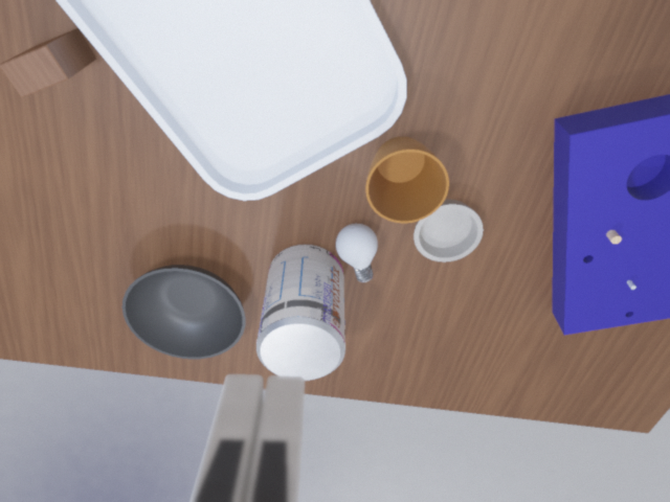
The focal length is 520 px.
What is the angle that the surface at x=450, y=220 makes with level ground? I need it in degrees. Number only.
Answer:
0
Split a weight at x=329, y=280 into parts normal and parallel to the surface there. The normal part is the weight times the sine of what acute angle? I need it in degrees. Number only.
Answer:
0
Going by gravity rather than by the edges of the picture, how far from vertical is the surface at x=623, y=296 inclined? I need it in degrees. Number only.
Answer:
90
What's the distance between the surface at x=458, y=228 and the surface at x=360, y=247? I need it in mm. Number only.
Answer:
97
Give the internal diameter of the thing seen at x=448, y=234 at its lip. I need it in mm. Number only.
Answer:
53
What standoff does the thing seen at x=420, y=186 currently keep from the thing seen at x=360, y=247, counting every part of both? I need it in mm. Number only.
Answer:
36
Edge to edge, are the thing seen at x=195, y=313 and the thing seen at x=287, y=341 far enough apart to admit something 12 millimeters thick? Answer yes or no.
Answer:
Yes.
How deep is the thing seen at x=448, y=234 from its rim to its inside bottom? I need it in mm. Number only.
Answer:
13
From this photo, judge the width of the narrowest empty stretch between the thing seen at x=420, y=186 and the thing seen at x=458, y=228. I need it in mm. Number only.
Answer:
22
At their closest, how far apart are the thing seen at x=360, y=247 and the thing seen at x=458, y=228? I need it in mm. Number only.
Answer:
34
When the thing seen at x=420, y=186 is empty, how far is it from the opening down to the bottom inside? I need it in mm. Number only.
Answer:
49
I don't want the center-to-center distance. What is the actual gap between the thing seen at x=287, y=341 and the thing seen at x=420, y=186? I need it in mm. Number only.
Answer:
80
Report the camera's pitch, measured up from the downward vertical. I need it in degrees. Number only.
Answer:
35
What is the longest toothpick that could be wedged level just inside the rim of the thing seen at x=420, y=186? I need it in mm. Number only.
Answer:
61
